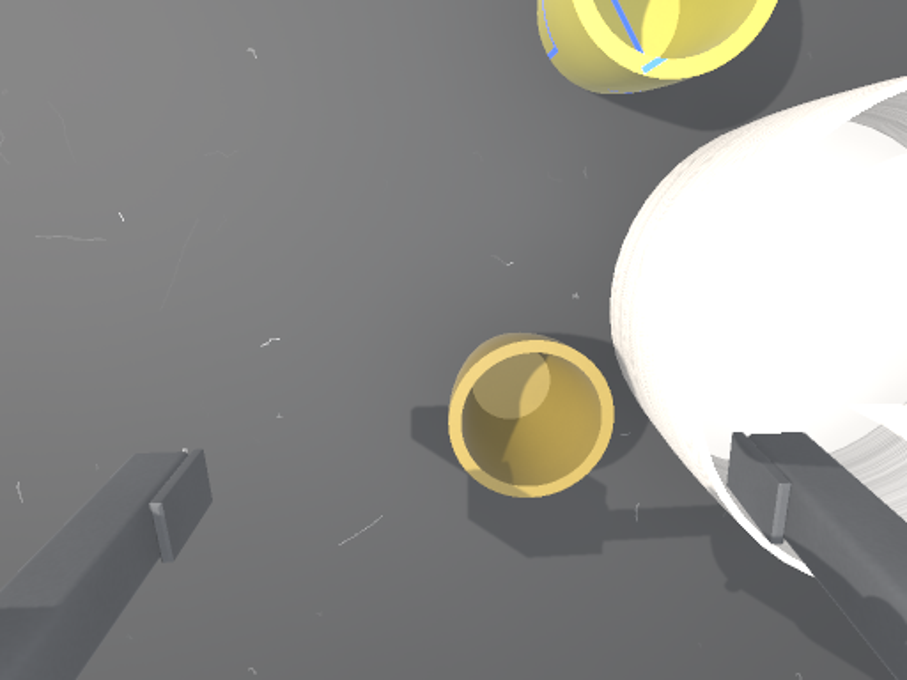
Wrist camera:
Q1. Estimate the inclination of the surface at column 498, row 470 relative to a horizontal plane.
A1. 83°

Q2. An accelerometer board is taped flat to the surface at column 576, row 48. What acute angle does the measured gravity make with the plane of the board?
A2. 1°

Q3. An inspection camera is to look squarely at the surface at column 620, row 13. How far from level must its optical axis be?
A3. 90°

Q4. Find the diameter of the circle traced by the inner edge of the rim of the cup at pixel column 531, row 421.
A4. 4 centimetres

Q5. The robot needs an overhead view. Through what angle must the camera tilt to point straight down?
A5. 14°

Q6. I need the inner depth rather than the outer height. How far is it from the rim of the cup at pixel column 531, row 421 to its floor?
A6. 4 centimetres

